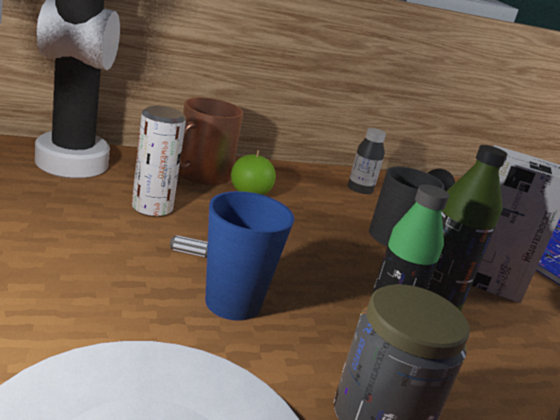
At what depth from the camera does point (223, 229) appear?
571 millimetres

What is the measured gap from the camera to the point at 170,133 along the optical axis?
2.390 ft

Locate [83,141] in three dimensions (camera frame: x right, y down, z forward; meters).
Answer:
(-0.267, -0.094, 0.830)

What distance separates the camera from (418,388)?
0.47 meters

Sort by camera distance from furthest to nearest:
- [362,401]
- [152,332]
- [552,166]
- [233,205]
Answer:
[552,166]
[233,205]
[152,332]
[362,401]

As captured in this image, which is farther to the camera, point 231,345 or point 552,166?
point 552,166

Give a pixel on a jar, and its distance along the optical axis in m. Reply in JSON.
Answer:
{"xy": [402, 357], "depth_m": 0.460}

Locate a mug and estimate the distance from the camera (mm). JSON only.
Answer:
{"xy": [209, 140], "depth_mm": 869}

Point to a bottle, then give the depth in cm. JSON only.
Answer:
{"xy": [468, 226], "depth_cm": 65.9}

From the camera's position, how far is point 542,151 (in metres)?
1.22

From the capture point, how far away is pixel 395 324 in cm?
46.6

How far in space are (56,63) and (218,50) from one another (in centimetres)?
26.6

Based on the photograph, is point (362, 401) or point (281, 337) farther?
point (281, 337)

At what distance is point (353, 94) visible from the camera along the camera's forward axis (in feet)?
3.47

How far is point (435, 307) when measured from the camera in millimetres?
500

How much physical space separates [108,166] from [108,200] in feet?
0.32

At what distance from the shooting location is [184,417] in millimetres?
487

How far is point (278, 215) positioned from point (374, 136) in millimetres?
380

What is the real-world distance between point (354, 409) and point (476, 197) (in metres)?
0.28

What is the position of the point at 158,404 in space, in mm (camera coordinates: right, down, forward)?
(-98, 158, 494)
